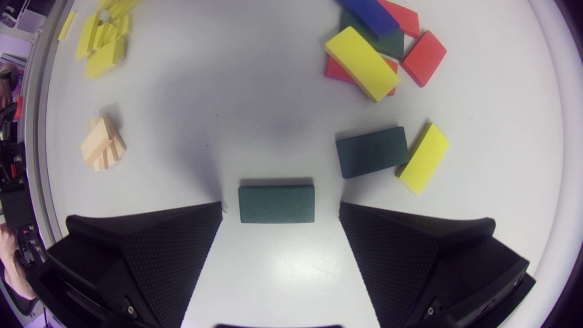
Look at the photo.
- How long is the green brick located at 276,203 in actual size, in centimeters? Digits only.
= 4.1
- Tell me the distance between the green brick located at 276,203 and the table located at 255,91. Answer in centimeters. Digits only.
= 6.3
